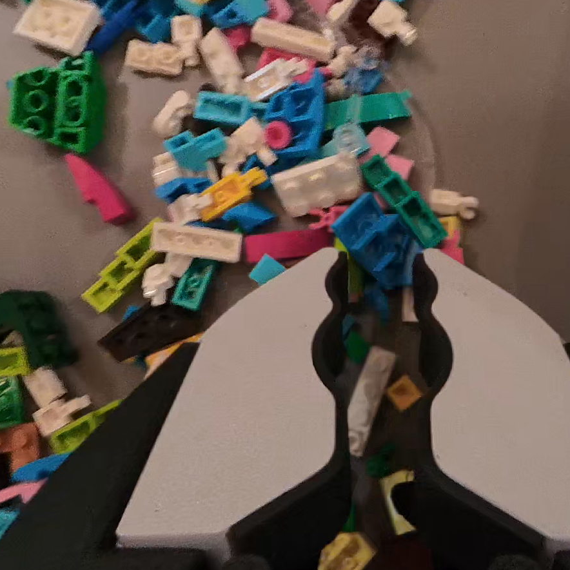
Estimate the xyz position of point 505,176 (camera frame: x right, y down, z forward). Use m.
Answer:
(0.069, -0.034, 0.151)

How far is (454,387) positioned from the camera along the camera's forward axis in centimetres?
8.1

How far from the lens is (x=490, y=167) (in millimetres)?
152

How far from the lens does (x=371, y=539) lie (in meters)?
0.15

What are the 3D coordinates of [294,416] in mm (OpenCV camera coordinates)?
(3, 20, 81)

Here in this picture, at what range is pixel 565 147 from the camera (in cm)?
14.7

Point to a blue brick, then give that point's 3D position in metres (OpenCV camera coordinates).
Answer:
(369, 232), at (0.026, -0.015, 0.146)

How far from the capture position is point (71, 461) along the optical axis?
80mm

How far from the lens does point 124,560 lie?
0.07 meters

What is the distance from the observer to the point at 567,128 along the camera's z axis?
0.15m

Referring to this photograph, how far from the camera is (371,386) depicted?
0.487 feet
